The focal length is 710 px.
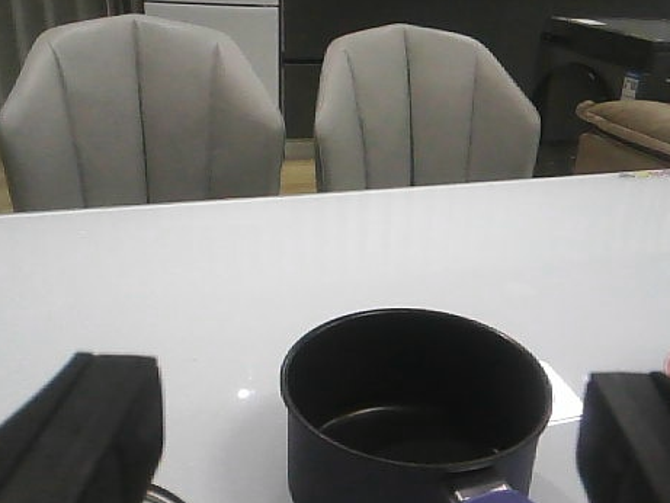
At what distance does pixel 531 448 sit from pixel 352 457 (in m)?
0.10

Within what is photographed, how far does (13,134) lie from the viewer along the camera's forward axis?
3.926ft

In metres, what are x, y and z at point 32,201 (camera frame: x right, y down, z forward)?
(-0.508, -0.085, 1.244)

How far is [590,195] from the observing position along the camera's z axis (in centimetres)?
102.6

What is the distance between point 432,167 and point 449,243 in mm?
663

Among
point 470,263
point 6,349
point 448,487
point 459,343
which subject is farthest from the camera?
point 470,263

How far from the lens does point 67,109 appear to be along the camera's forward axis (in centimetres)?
128.5

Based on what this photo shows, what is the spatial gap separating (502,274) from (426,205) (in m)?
0.21

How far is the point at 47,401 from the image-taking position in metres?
0.10

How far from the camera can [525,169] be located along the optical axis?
1.43 meters

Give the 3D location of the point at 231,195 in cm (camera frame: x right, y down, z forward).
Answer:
(-19.5, -10.7, 136.9)

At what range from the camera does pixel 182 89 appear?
4.432 feet

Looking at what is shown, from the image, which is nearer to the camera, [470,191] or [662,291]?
[662,291]

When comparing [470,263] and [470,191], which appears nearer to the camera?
[470,263]

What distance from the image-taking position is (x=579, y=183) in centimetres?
107.4

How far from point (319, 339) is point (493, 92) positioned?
1070 mm

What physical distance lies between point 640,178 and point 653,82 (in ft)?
3.40

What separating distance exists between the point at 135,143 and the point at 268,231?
0.60m

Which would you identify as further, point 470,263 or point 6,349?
point 470,263

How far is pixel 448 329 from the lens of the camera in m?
0.50

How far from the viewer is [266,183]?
1.34 meters

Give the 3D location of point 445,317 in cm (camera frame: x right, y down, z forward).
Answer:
(7.8, 4.7, 50.2)

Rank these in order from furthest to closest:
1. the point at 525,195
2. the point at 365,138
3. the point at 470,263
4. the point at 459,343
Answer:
the point at 365,138
the point at 525,195
the point at 470,263
the point at 459,343
